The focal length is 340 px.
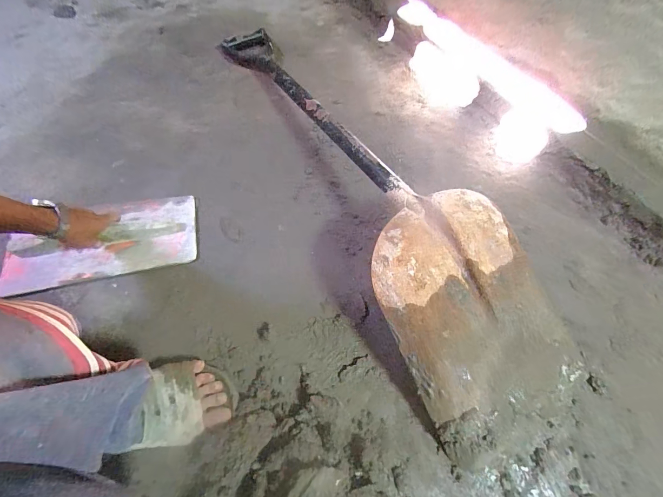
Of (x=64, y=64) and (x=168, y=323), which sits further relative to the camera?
(x=64, y=64)

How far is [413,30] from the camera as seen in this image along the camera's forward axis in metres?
0.853

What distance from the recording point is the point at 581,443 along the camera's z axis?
51.3 cm

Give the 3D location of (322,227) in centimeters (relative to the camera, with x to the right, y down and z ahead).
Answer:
(-1.7, -4.1, 66.6)

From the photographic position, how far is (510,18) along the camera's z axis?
0.930 m

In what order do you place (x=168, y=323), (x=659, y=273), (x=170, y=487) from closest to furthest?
(x=170, y=487), (x=168, y=323), (x=659, y=273)

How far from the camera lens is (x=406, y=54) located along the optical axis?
86.9cm

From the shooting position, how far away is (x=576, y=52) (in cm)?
85.3

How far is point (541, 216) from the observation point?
677mm

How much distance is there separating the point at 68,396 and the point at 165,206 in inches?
17.68

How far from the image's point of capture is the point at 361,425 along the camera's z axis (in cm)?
51.5

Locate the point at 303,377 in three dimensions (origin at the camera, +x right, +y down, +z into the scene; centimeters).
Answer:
(-4.5, 20.7, 54.4)

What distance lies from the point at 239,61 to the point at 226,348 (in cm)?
66.5

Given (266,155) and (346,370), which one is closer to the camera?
(346,370)

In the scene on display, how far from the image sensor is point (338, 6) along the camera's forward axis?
0.884 m

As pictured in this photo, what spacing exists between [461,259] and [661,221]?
1.492ft

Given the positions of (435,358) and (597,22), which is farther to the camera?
(597,22)

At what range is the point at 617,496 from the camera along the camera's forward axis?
19.08 inches

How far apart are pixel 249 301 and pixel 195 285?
102mm

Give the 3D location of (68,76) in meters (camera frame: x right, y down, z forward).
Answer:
(-0.610, -0.400, 0.790)

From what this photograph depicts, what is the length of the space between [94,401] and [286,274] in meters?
0.360

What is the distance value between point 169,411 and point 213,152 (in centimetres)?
50.9

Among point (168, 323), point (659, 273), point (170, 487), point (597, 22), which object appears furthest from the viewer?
point (597, 22)
